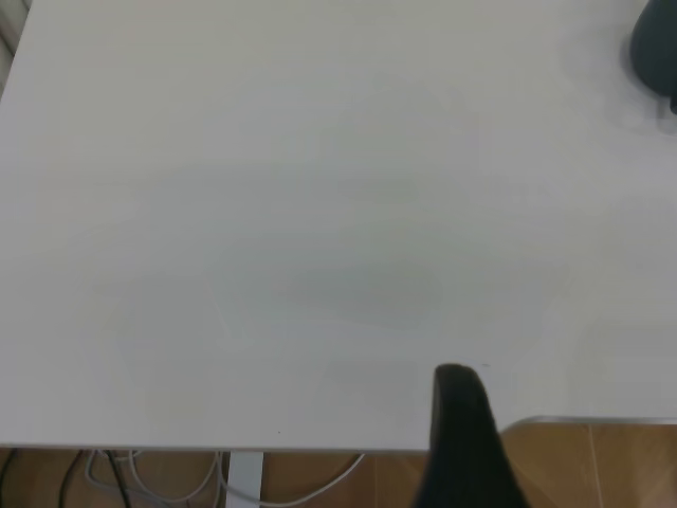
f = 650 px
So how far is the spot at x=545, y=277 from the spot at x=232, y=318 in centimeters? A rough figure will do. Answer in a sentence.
The distance is about 24 cm.
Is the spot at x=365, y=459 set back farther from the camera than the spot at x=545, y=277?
Yes.
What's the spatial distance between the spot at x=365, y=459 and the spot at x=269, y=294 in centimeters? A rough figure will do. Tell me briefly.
84 cm or so.
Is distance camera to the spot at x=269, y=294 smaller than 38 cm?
No.
